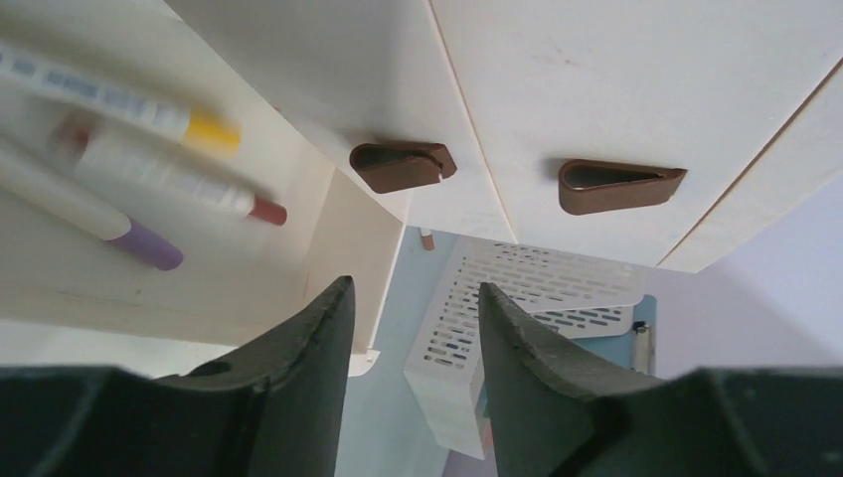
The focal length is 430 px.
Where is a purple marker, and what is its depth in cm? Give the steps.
Pixel: (30, 179)
Edges: (75, 225), (94, 194)
Span in pixels = sqrt((94 - 75)^2 + (225 - 194)^2) = 36 px
True span ≈ 1.4 cm
Distance = focal length * true span / span in pixels = 430 * 1.4 / 36 = 16.7 cm
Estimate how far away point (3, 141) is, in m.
0.15
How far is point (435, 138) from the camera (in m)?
0.15
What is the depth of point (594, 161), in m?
0.13
